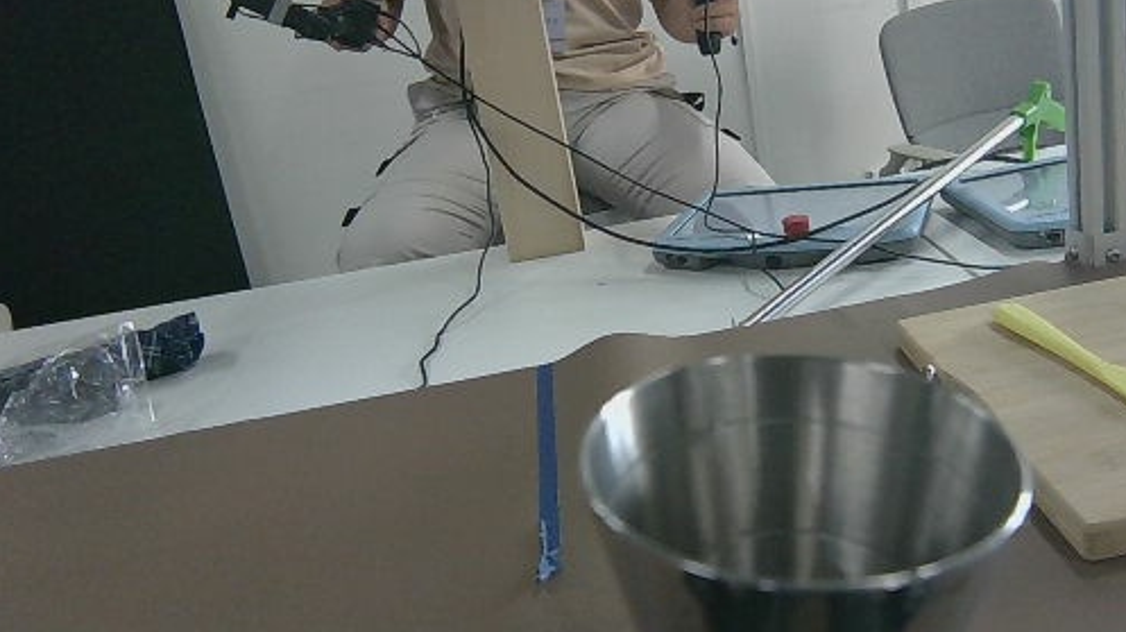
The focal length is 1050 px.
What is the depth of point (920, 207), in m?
1.148
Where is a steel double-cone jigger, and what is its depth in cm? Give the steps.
Location: (789, 592)
Edges: (615, 567), (979, 567)
Apparent size = 979 - 615 = 364 px
Physical size ≈ 6.5 cm
Distance = focal length · physical size / apparent size = 1050 · 6.5 / 364 = 18.8 cm
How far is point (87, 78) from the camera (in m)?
2.254
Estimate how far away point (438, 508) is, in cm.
53.0
